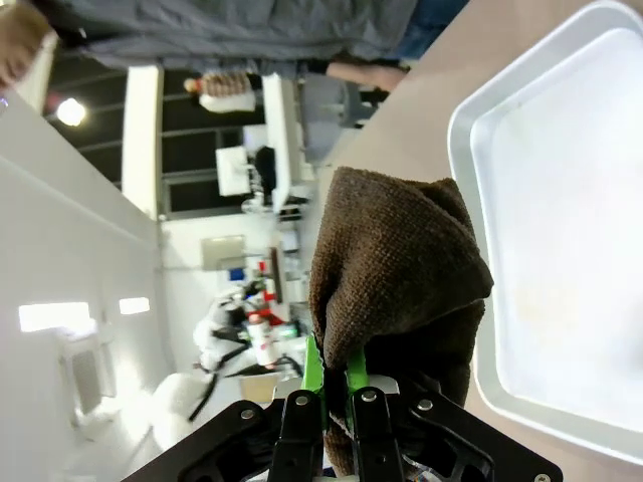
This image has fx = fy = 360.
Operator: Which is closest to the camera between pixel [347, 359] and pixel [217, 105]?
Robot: pixel [347, 359]
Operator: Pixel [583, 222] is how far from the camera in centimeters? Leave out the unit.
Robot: 26.6
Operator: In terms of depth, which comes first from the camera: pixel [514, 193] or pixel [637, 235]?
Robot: pixel [637, 235]
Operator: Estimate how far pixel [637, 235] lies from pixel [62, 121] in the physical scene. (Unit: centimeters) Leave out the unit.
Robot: 604.4
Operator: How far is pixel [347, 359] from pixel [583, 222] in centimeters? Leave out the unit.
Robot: 27.3
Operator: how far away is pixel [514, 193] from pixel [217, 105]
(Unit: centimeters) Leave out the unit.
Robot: 506.1
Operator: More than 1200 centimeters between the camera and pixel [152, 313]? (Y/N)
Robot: N
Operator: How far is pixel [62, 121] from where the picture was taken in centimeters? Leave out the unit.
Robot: 425.8
